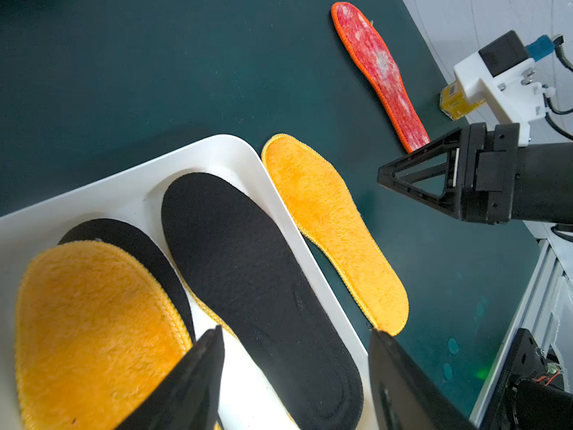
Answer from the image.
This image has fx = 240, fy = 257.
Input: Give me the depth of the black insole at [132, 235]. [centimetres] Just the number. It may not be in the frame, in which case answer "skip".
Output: 17
